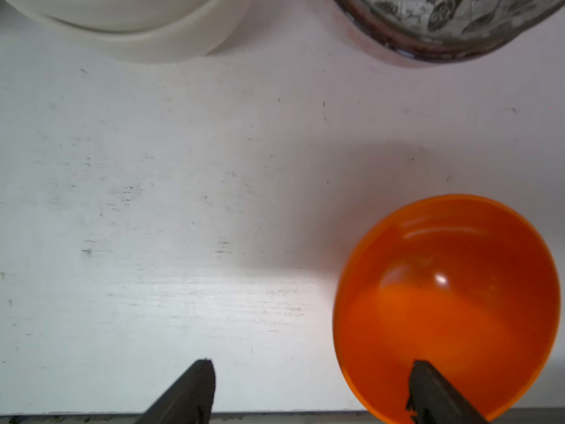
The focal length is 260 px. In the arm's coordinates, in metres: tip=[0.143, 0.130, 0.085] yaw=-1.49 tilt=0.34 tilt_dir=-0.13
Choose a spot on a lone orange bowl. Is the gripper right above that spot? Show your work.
Lone orange bowl: pixel (445, 309)
Where the gripper would land: (300, 292)
Offset right in the picture ≈ 0.091 m
Offset up in the picture ≈ -0.006 m
Picture right, in the arm's axes = (cos(yaw), sin(yaw)) = (cos(-1.49), sin(-1.49)) = (0.081, -0.997)
Picture up, in the arm's axes = (-sin(yaw), cos(yaw)) = (0.997, 0.081)
Move = offset right * picture right + offset up * picture up = 0.091 * (0.081, -0.997) + (-0.006) * (0.997, 0.081) = (0.001, -0.091) m
Target = tip + move = (0.143, 0.130) + (0.001, -0.091) = (0.144, 0.039) m
Distance to move = sqrt(0.001^2 + (-0.091)^2) = 0.091 m
Lined up (within 0.02 m)? 0.091 >= 0.02, so no
